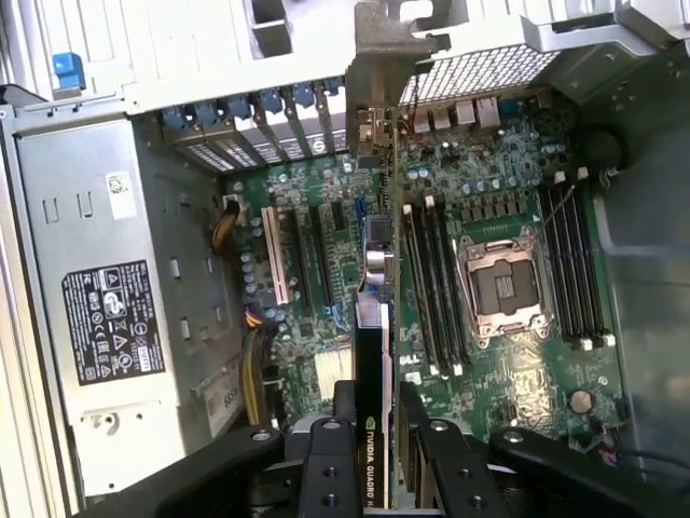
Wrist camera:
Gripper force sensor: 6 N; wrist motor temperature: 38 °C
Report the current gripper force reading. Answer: The gripper force reading is 6 N.
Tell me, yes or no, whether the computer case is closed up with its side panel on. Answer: No, it's open.
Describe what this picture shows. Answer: A black gripper holds an NVIDIA Quadro graphics card over the green motherboard of an open computer case.
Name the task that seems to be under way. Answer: Installing or removing a graphics card
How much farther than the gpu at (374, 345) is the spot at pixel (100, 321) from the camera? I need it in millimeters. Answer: roughly 94 millimeters
